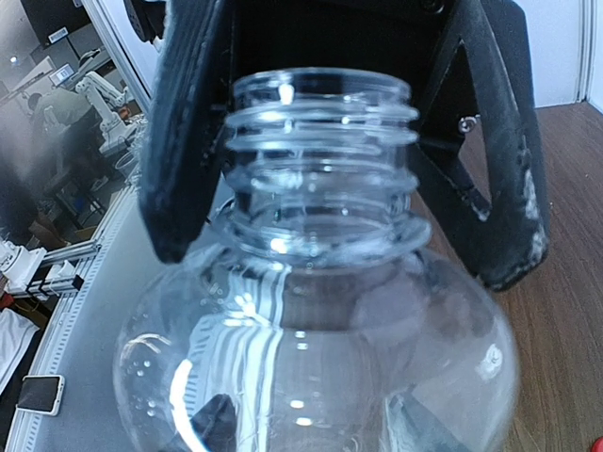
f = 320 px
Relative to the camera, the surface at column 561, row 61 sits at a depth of 19.7in.
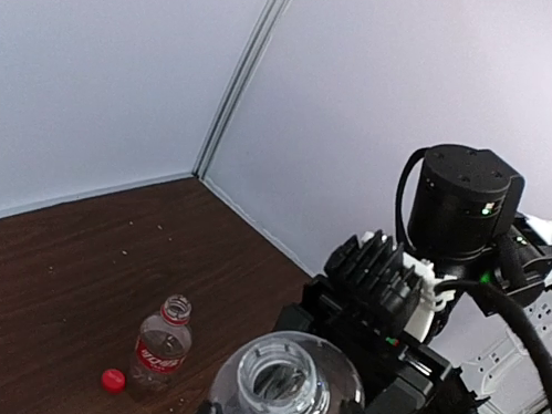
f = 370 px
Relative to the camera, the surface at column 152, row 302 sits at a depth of 21.5in.
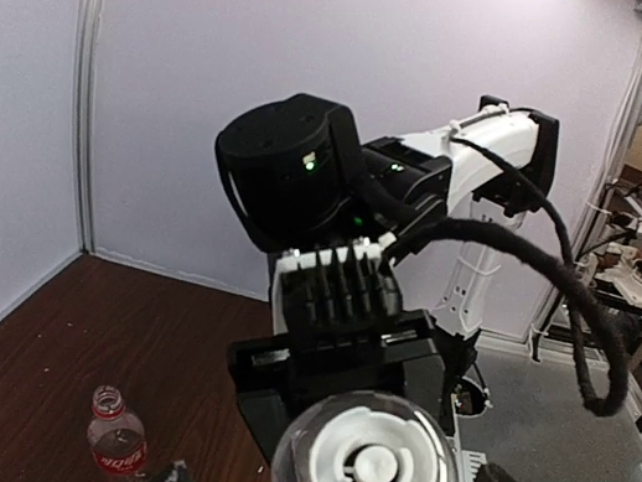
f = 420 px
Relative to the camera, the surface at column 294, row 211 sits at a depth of 8.3in.
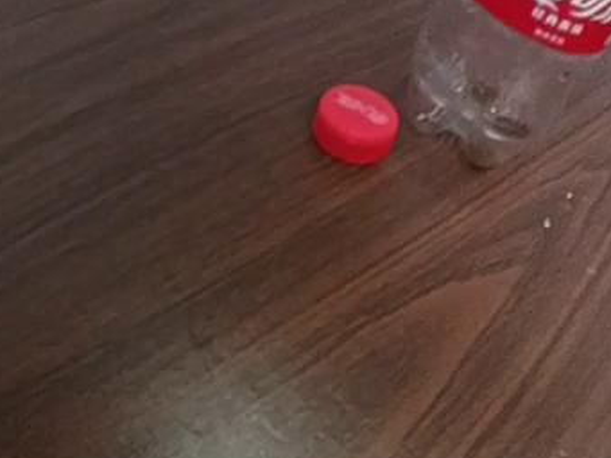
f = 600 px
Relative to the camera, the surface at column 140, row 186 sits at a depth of 7.6in.
